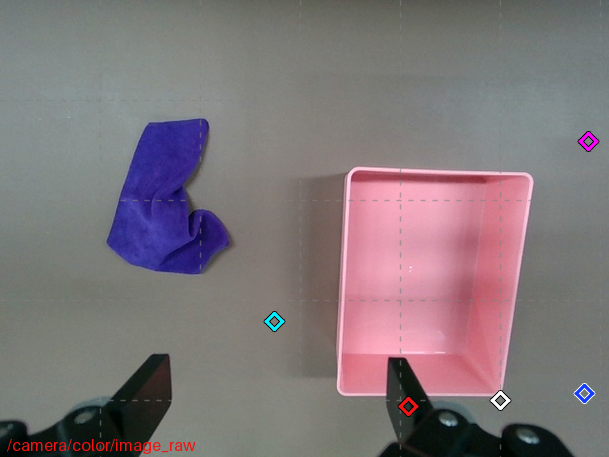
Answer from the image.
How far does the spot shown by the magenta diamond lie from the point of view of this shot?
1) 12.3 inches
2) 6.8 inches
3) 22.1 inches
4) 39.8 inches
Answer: 3)
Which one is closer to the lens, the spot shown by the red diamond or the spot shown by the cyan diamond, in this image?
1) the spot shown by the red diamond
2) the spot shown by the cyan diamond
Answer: 1)
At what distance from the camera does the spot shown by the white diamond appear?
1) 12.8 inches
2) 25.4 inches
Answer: 2)
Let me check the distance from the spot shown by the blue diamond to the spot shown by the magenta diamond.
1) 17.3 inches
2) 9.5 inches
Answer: 1)
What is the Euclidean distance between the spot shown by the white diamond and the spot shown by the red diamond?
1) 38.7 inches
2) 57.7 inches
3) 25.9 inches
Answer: 3)
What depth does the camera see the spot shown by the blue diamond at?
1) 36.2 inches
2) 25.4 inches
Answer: 2)
